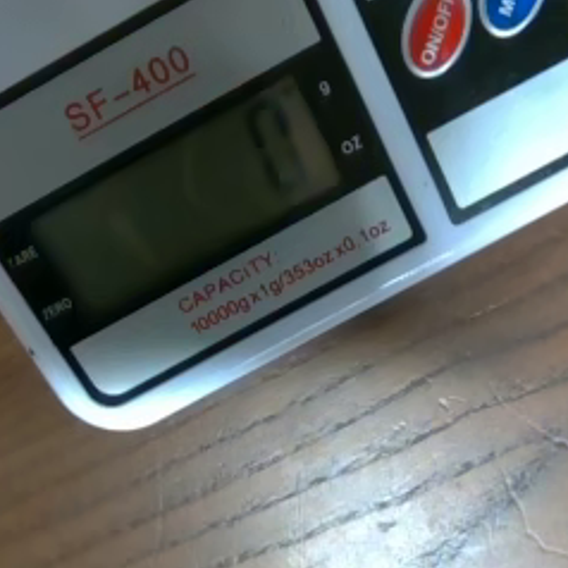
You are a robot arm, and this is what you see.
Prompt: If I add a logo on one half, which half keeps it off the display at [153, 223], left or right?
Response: right

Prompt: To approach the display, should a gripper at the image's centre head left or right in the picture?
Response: left

